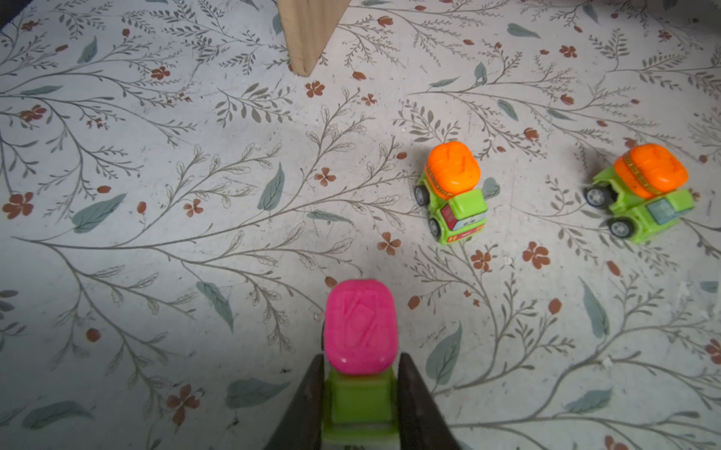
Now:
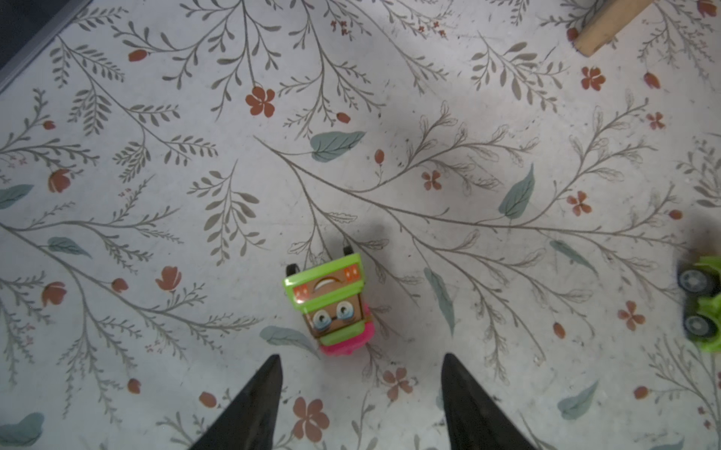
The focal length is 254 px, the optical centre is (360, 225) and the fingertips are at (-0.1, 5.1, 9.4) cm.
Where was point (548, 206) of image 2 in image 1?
[299, 188]
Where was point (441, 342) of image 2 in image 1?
[222, 342]
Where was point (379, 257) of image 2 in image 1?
[150, 291]
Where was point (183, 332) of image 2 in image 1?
out of view
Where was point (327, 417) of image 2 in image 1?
out of view
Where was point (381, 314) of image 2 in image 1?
[157, 343]
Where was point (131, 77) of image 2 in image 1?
out of view
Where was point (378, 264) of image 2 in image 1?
[150, 298]
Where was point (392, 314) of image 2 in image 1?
[170, 337]
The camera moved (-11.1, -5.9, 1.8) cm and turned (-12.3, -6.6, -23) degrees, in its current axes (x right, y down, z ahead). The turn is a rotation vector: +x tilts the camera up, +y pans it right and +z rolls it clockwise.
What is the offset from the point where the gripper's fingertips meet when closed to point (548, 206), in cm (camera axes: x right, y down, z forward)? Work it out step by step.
Match in image 1: (299, 188)
Lens distortion: small
With the camera's turn undone = (299, 188) rotated by (12.3, 6.6, 23) degrees = (357, 116)
Parallax in x = 357 - 548 = -191 px
Pixels from centre = 357 - 360 = -3 px
Depth = (focal length * move right - pixels from centre * move ahead) / parallax = (254 * (-11.1) - (-3) * 1.8) / (-191) = (-2819.4 - (-5.4)) / (-191) = -2814 / (-191) = 14.7 cm
Right of the camera = (x - centre x) * depth / focal length = (548 - 360) * 14.7 / 254 = 10.9 cm
Down from the camera = (y - centre y) * depth / focal length = (206 - 225) * 14.7 / 254 = -1.1 cm
Offset = (right, down, depth) - fingertips = (10.9, -1.1, 14.7) - (-0.1, 5.1, 9.4) = (11.0, -6.2, 5.3) cm
If I closed now, would that point be between the fingertips? no
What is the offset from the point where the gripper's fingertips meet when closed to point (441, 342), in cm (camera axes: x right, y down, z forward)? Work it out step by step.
Match in image 1: (222, 342)
Lens distortion: small
With the camera's turn undone = (222, 342) rotated by (12.3, 6.6, 23) degrees = (242, 228)
Parallax in x = 242 - 441 = -199 px
Pixels from centre = 242 - 360 = -118 px
Depth = (focal length * move right - pixels from centre * move ahead) / parallax = (254 * (-11.1) - (-118) * 1.8) / (-199) = (-2819.4 - (-212.4)) / (-199) = -2607 / (-199) = 13.1 cm
Right of the camera ≈ 4.1 cm
Down from the camera ≈ 5.7 cm
Offset = (right, down, depth) - fingertips = (4.1, 5.7, 13.1) - (-0.1, 5.1, 9.4) = (4.2, 0.6, 3.7) cm
If I closed now, would that point be between the fingertips? no
